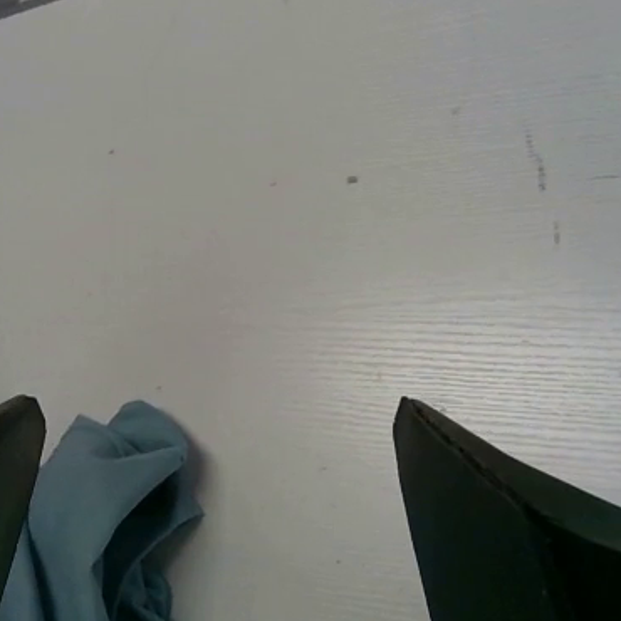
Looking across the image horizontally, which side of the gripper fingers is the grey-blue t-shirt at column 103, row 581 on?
left
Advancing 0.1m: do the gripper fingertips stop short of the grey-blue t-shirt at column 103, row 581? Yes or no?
No
